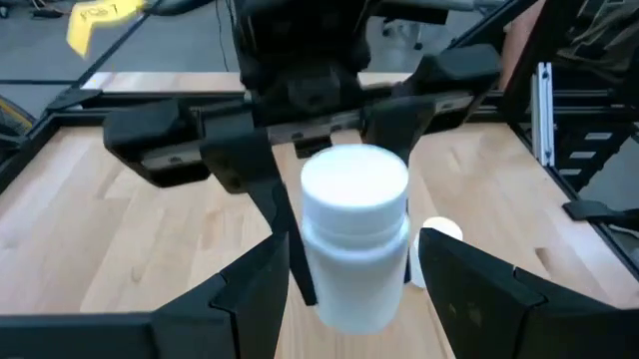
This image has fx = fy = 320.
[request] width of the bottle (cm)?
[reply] It measures about 3.6 cm.
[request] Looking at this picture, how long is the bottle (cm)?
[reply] Around 7.6 cm long.
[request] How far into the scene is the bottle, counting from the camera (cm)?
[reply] It's about 9.9 cm away.
